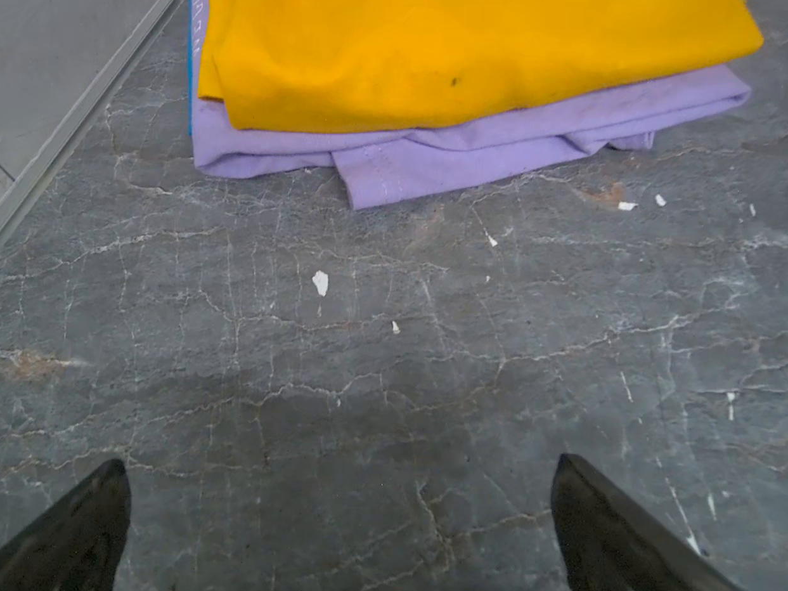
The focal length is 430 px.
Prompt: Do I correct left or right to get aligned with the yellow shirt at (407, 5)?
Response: right

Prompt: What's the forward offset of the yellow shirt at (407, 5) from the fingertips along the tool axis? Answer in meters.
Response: 0.115

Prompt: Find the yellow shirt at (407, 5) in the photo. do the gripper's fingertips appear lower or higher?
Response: lower

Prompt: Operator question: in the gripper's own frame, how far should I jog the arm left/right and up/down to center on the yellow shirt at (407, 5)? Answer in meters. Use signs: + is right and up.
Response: 0.024, 0.092

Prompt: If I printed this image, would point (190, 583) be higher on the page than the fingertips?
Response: no

